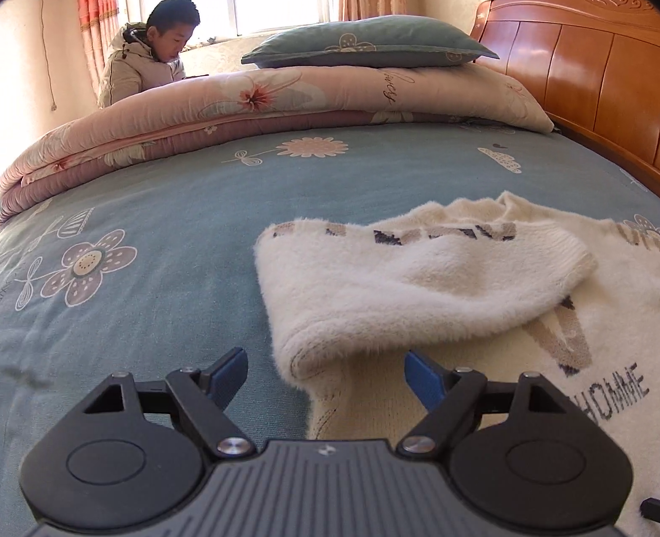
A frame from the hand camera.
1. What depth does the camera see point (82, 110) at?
61.4 inches
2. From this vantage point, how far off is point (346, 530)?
1.5 inches
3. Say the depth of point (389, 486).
1.9 inches
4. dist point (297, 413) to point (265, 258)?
5.3 inches
